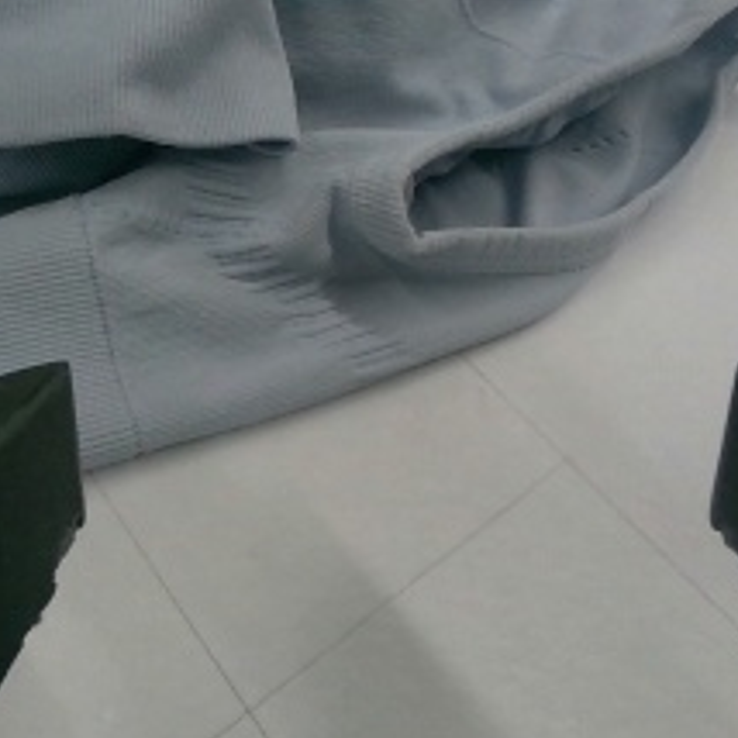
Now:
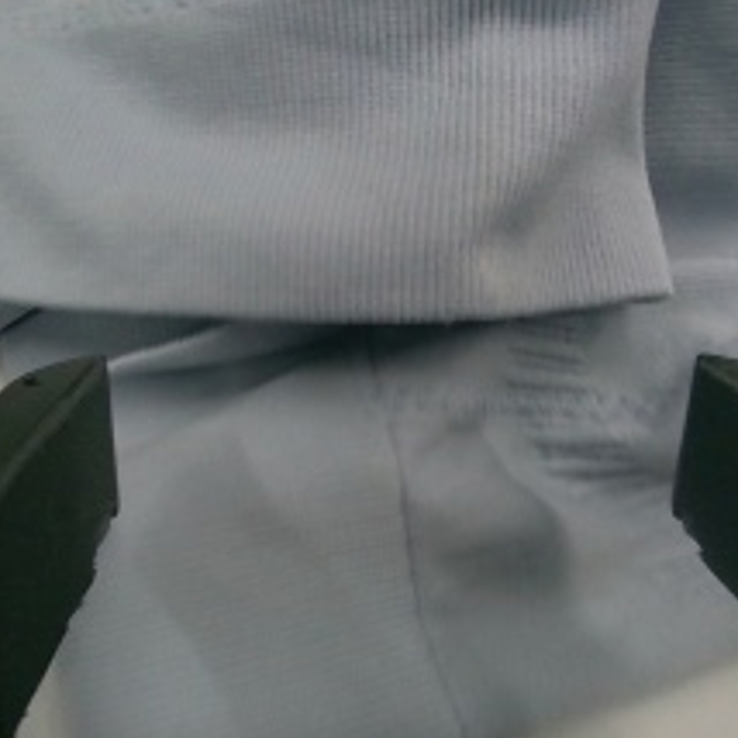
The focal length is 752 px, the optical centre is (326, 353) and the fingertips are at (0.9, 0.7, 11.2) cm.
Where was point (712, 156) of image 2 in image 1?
[355, 62]
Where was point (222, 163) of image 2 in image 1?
out of view
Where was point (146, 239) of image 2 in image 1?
out of view
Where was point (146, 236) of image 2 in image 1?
out of view
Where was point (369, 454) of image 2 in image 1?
[68, 243]
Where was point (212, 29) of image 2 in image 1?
out of view
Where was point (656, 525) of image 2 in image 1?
[303, 310]
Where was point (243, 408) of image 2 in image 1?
out of view
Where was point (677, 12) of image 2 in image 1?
out of view
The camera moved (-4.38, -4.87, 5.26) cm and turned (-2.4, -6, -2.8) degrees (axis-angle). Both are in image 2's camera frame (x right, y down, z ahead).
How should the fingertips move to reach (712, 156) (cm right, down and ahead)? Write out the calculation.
Match in image 1: (355, 62)
Lens distortion: small
Without the rotation = (355, 62) rotated by (2.4, 6, 2.8) degrees = (451, 26)
Shift in x = 451 - 712 = -261 px
Pixels from centre = 451 - 326 = 125 px
Depth = (focal length * move right - pixels from centre * move ahead) / shift = (752 * (-4.38) - 125 * 5.26) / (-261) = (-3293.76 - 657.5) / (-261) = -3951.26 / (-261) = 15.1 cm
Right of the camera = (x - centre x) * depth / focal length = (712 - 326) * 15.1 / 752 = 7.8 cm
Down from the camera = (y - centre y) * depth / focal length = (156 - 353) * 15.1 / 752 = -4.0 cm
From the fingertips = (right, down, depth) - fingertips = (7.8, -4.0, 15.1) - (0.9, 0.7, 11.2) = (6.9, -4.7, 3.9) cm
Between the fingers? no
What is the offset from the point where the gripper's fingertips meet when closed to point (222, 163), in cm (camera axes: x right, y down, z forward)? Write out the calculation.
Match in image 1: out of view, so can't triangulate
Estimated depth ≈ 11.9 cm
Right of the camera = (x - centre x) * depth / focal length = (222 - 326) * 11.9 / 752 = -1.6 cm
Down from the camera = (y - centre y) * depth / focal length = (163 - 353) * 11.9 / 752 = -3.0 cm
From the fingertips = (right, down, depth) - fingertips = (-1.6, -3.0, 11.9) - (0.9, 0.7, 11.2) = (-2.5, -3.7, 0.7) cm
Between the fingers? no
